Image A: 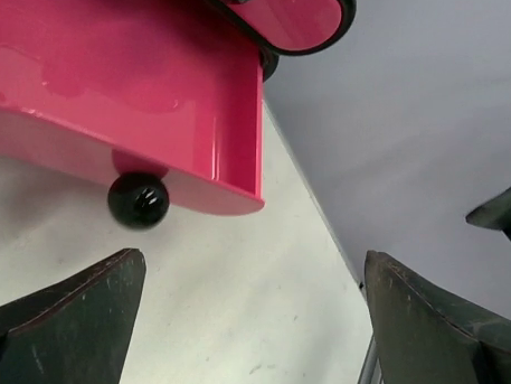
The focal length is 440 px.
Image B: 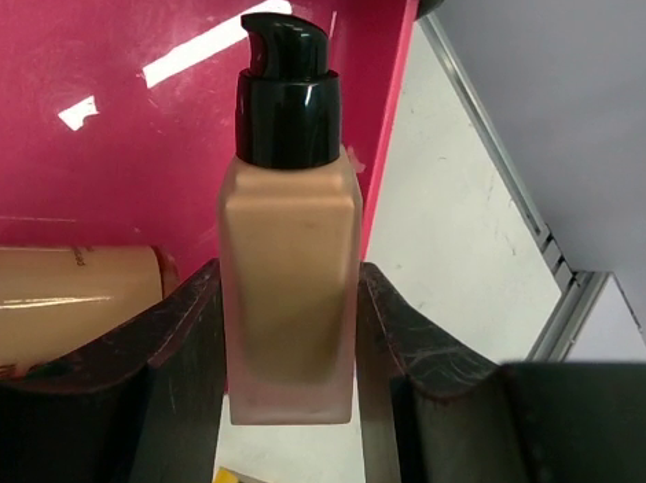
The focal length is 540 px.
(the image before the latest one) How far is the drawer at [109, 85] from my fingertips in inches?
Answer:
5.9 inches.
